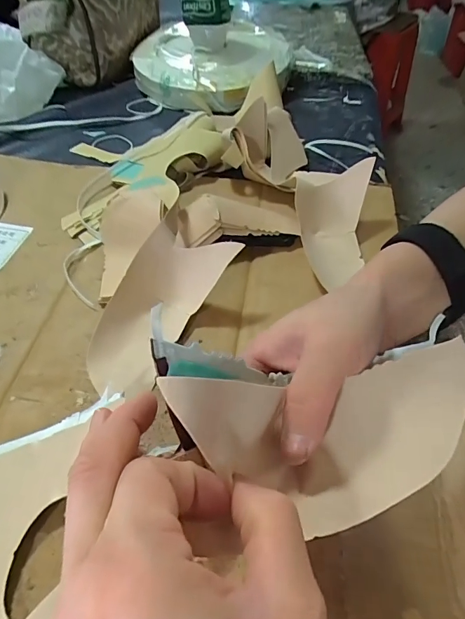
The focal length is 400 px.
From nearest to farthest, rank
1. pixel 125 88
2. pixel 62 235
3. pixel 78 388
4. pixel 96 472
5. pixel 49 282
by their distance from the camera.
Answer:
pixel 96 472, pixel 78 388, pixel 49 282, pixel 62 235, pixel 125 88

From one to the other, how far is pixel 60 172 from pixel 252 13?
0.584 m

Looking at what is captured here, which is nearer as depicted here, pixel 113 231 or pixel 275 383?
pixel 275 383

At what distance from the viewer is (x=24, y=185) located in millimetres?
445

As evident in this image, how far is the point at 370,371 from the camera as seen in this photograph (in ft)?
0.617

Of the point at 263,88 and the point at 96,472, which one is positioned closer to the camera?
the point at 96,472

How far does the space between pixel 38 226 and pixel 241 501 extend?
368mm

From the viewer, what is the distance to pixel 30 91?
54.2cm

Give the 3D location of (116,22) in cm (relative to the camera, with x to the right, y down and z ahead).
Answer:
(-16.9, -42.0, 59.6)

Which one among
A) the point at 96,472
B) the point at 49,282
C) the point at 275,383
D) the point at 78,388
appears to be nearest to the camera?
the point at 96,472

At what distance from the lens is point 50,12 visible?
53.5cm

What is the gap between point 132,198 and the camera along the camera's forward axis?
368mm

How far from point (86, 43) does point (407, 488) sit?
2.210 feet

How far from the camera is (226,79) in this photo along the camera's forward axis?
0.553 meters

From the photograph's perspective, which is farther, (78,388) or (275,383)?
(78,388)

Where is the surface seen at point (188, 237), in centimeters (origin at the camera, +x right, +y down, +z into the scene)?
(-4.0, -6.4, 36.0)

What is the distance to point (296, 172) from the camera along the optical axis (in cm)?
46.4

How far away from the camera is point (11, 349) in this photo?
1.026ft

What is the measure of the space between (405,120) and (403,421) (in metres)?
2.192

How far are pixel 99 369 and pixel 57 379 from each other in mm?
30

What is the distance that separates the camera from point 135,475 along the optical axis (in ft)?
0.421

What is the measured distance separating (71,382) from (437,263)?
26.2 cm

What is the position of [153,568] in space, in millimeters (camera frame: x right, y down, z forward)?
(-20, 65, 98)
